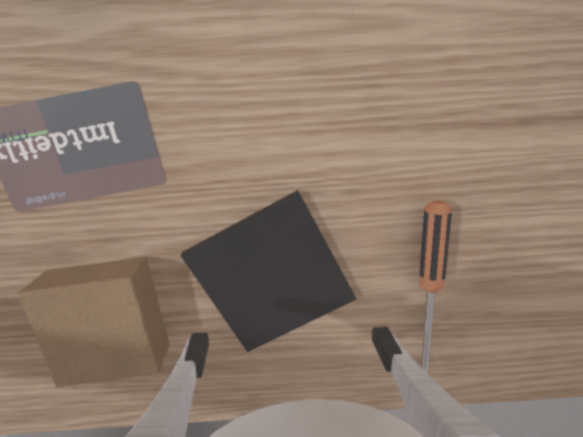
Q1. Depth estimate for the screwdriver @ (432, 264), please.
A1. ~207 mm.

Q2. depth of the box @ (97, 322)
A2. ~185 mm.

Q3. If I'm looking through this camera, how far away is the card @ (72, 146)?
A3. ~182 mm.

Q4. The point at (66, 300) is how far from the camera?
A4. ~180 mm.

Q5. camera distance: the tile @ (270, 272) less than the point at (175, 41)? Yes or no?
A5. No.

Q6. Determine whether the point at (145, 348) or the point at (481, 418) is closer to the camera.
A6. The point at (145, 348).

